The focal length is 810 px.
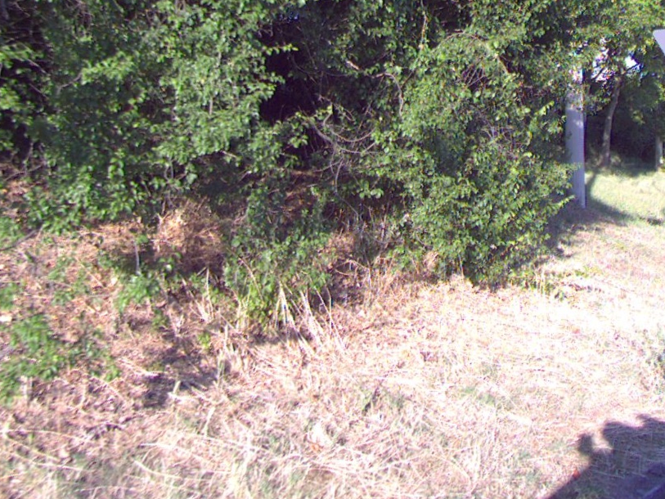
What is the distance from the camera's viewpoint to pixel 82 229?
15.2ft

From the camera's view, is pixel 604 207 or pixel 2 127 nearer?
pixel 2 127

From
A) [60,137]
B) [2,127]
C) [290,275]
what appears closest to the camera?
[2,127]

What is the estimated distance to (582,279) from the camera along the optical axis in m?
8.18

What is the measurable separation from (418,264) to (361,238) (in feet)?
1.64

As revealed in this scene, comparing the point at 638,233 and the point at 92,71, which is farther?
the point at 638,233

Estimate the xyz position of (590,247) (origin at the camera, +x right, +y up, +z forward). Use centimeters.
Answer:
(320, 3, 1013)

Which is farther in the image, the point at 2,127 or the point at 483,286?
the point at 483,286

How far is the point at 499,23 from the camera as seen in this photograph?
5.63m

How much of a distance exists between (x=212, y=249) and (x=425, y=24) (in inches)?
84.7

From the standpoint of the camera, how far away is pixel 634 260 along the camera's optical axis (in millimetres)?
10455

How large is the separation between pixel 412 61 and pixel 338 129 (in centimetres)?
79

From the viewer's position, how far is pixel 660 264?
34.4 feet

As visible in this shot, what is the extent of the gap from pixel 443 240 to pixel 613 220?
9.82 meters

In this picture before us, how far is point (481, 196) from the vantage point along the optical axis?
6675mm

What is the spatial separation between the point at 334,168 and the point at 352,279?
0.82 metres

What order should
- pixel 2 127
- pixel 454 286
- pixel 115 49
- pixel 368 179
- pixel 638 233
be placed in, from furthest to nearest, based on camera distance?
1. pixel 638 233
2. pixel 454 286
3. pixel 368 179
4. pixel 115 49
5. pixel 2 127

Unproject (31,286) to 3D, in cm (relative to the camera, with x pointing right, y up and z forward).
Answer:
(-174, -20, 476)

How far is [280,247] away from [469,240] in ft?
4.29

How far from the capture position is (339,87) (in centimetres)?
629

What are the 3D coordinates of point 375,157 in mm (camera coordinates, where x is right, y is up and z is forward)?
(317, 652, 5953)

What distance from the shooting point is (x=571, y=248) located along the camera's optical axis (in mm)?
9817

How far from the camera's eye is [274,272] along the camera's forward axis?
5021 mm
